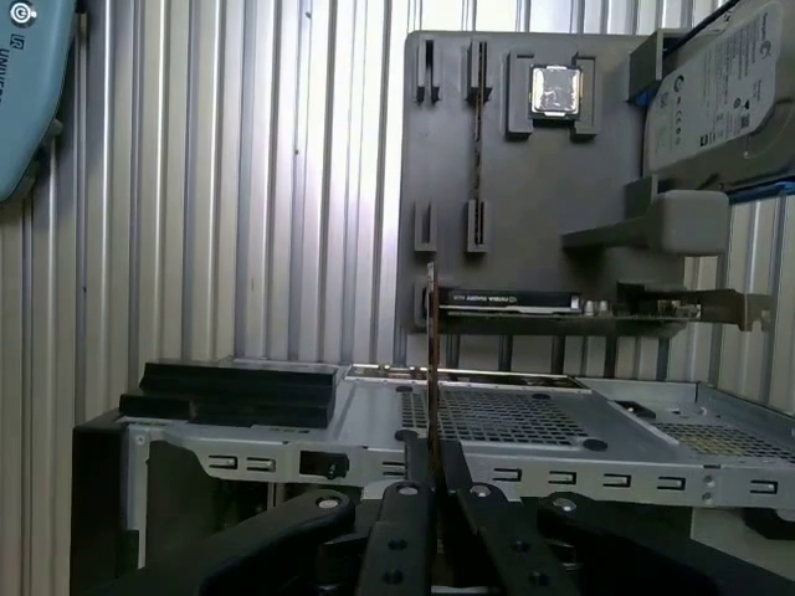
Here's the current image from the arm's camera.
[request] Does the processor chip near column 555, row 83 measure less than 6cm from side to side? Yes or no?
[reply] yes
